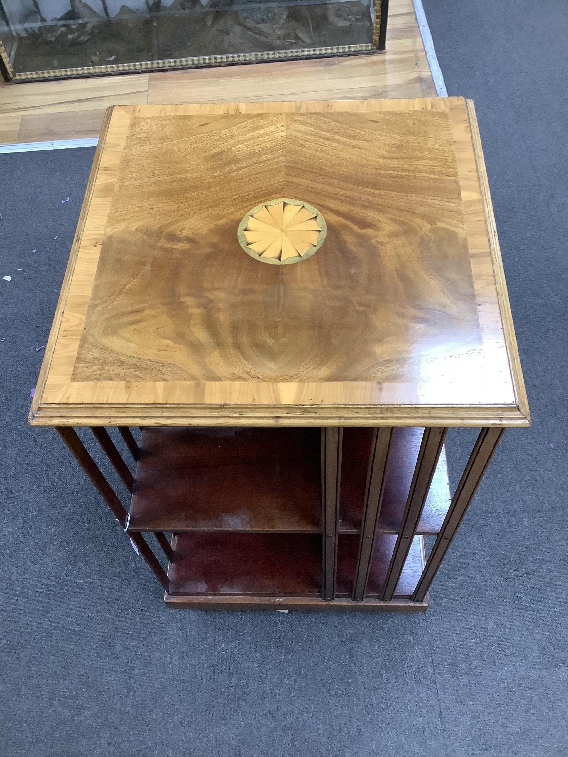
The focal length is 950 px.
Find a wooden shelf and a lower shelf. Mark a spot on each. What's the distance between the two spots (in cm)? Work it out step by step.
Wooden shelf: at (269, 482), depth ≈ 139.8 cm
Lower shelf: at (279, 566), depth ≈ 159.1 cm
Gap across the image ≈ 16.3 cm
Depth gap = 159.1 - 139.8 = 19.3 cm
Total distance = √(gap across the image² + depth gap²) = √(16.3² + 19.3²) = 25.3 cm
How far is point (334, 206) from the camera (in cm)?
132.2
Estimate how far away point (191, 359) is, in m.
1.191
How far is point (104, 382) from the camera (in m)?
1.180
